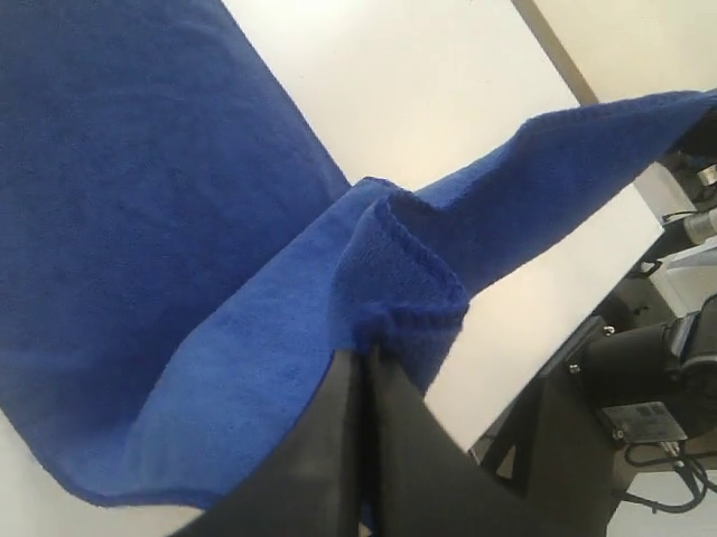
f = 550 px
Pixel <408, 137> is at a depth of 56.2 cm.
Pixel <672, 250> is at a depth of 142.9 cm.
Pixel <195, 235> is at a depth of 38.0 cm.
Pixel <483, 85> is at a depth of 66.5 cm.
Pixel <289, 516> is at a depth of 6.2 cm.
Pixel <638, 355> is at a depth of 47.3 cm.
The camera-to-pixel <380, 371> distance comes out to 10.2 cm.
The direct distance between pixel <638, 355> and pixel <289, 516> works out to 48.3 cm.
